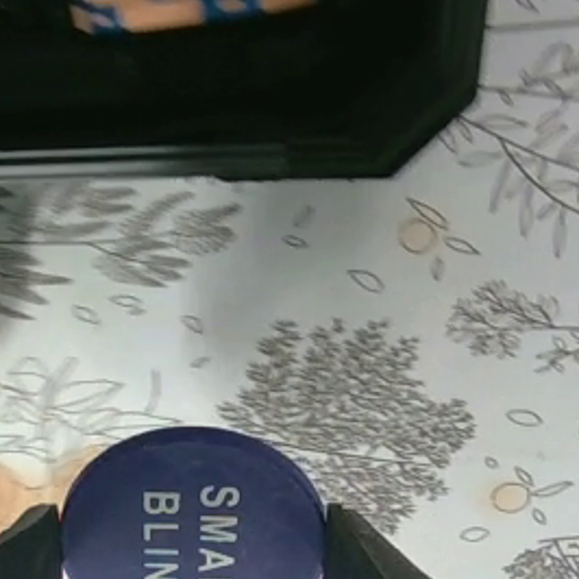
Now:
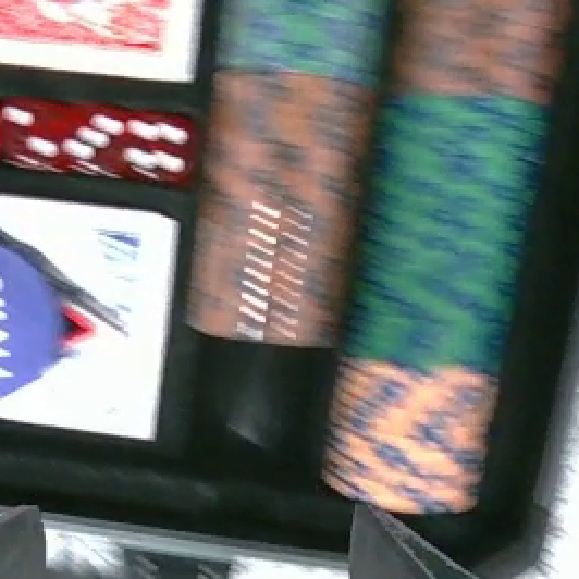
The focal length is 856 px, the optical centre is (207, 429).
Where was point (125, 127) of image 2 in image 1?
out of view
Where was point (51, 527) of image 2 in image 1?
out of view
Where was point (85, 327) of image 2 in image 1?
out of view
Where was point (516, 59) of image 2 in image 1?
out of view
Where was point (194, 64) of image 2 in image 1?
out of view
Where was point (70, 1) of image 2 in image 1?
out of view
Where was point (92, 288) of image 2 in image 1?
out of view
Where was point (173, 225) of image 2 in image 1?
out of view
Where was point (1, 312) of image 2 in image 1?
out of view
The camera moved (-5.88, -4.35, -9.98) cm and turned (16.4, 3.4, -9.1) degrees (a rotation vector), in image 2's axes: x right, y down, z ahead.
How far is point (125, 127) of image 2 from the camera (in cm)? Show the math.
Match in image 1: out of view, so can't triangulate
Depth by eye ≈ 23.7 cm
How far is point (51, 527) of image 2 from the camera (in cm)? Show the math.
Match in image 1: out of view, so can't triangulate
Depth by eye ≈ 23.9 cm
